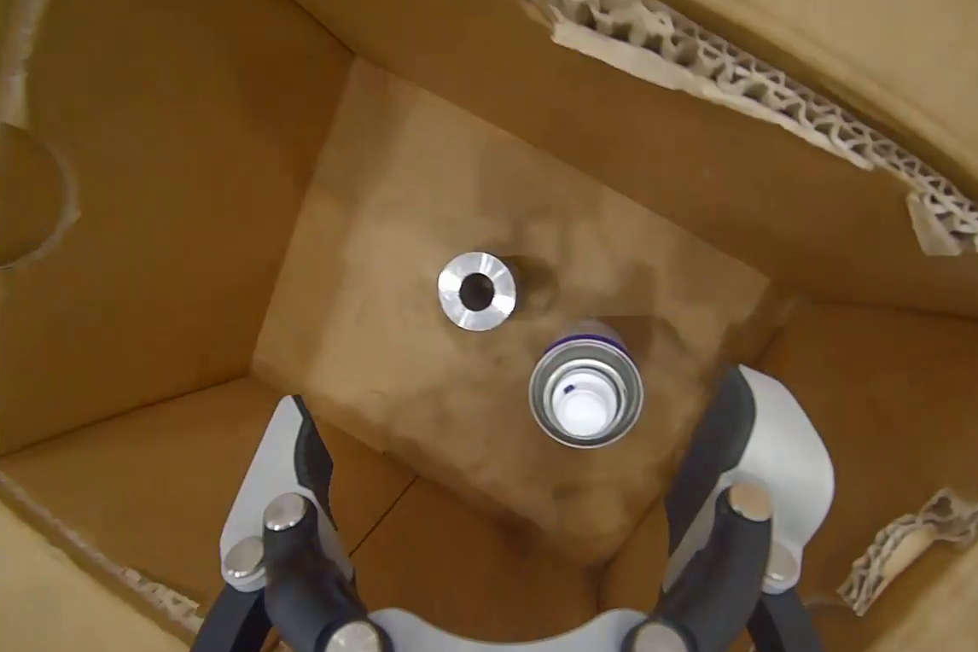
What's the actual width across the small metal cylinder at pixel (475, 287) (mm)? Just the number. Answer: 42
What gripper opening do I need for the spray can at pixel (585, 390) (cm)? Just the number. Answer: 4.4
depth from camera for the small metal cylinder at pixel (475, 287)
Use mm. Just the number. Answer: 228
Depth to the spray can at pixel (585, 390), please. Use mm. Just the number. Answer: 157
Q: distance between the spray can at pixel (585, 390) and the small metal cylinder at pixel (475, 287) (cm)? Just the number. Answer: 10.1
